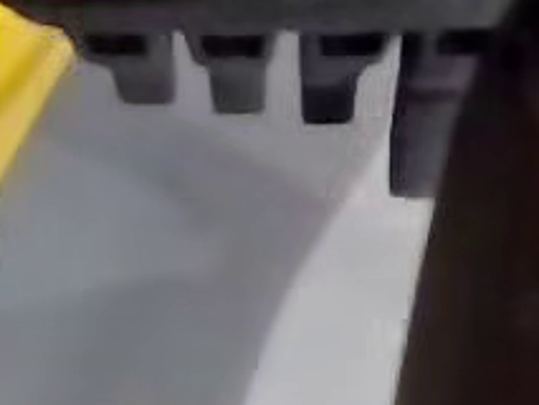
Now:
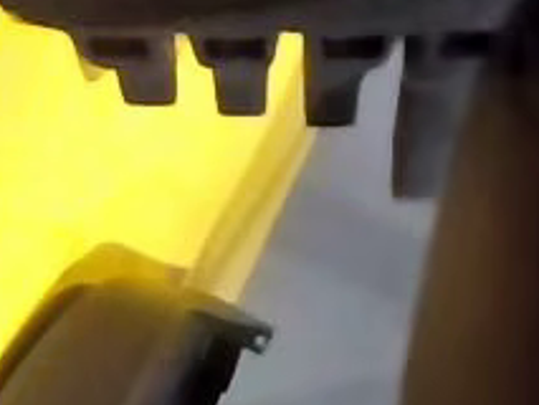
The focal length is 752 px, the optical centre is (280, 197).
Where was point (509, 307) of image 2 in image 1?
on the gripper
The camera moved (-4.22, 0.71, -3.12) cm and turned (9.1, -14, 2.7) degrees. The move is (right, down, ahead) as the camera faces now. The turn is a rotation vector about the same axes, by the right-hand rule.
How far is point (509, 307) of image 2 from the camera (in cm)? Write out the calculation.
Same point in image 1: it moves with the camera, so can't triangulate
Depth ≈ 5.5 cm
